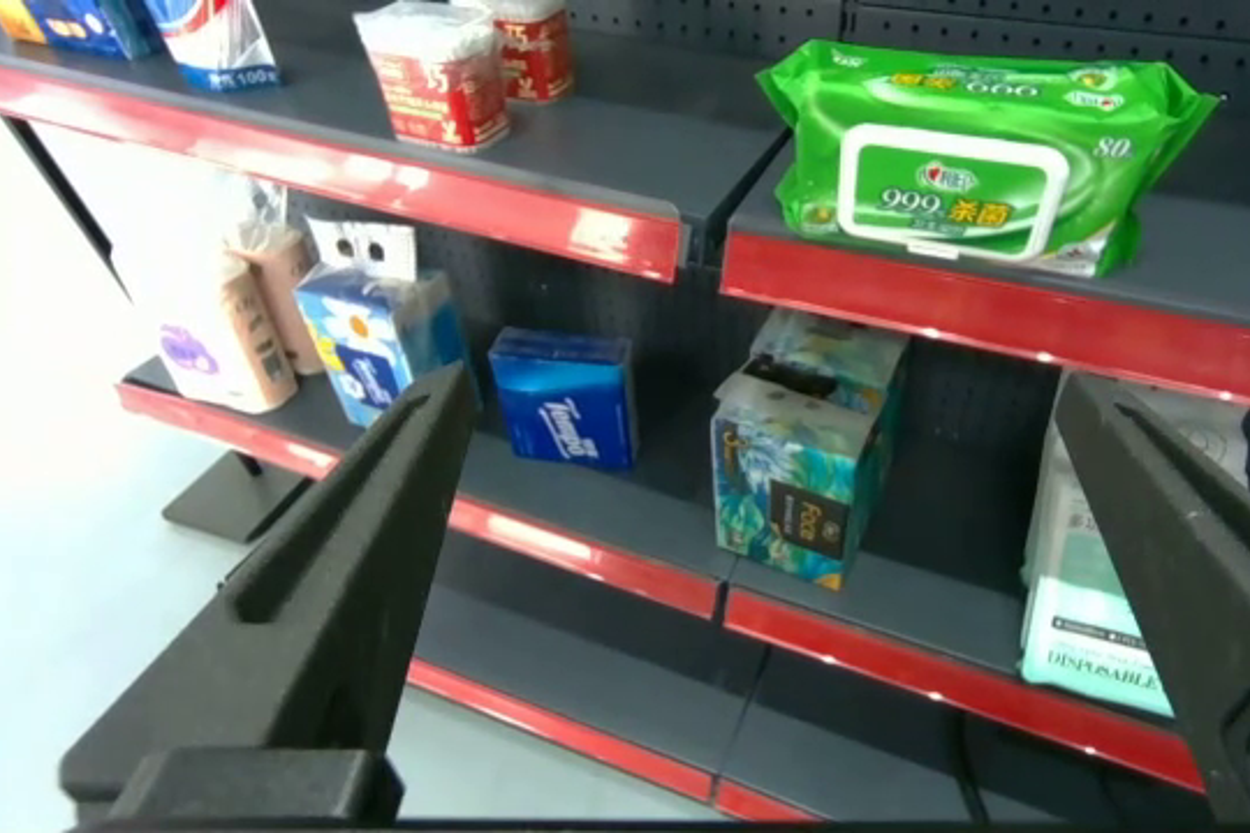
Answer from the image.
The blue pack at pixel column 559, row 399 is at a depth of 82 cm.
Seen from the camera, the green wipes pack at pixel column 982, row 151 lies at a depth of 38 cm.
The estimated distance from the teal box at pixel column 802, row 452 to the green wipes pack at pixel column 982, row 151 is 30 cm.
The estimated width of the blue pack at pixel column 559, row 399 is 15 cm.
